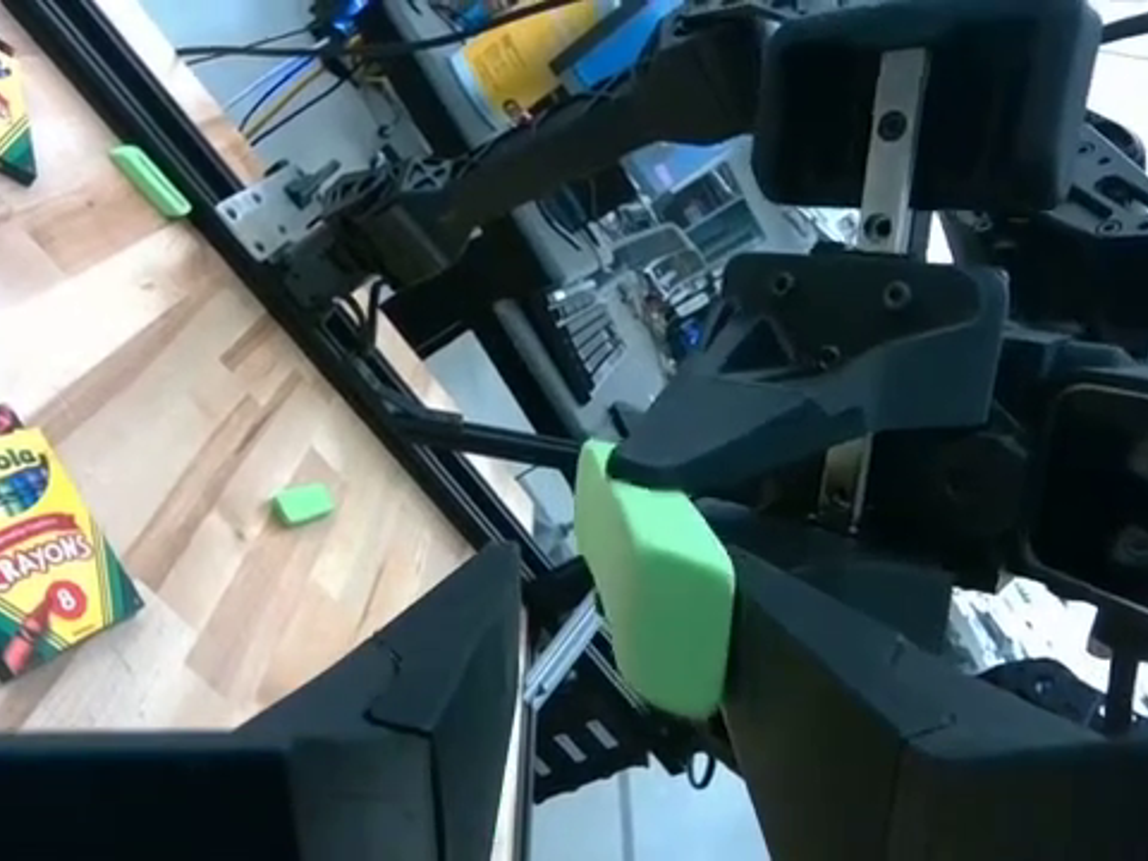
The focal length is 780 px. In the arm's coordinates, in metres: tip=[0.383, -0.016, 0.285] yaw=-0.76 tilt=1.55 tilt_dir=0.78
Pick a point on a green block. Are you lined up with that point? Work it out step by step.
Green block: pixel (649, 548)
Going straight down, the gripper lands at: (613, 572)
Offset right in the picture ≈ -0.007 m, after correcting for the viewing angle (in raw pixels, the point is right of the landing spot)
Offset up in the picture ≈ -0.013 m, after correcting for the viewing angle (in raw pixels, the point is above the landing spot)
Picture right, in the arm's axes = (cos(yaw), sin(yaw)) = (cos(-0.76), sin(-0.76)) = (0.725, -0.689)
Picture up, in the arm's axes = (-sin(yaw), cos(yaw)) = (0.689, 0.725)
Move = offset right · picture right + offset up · picture up = -0.007 · (0.725, -0.689) + (-0.013) · (0.689, 0.725) = (-0.014, -0.005) m
New position = tip + move = (0.383, -0.016) + (-0.014, -0.005) = (0.369, -0.021) m
Length of the move = √((-0.014)² + (-0.005)²) = 0.015 m
Lined up (within 0.02 m)? 0.015 < 0.02, so yes
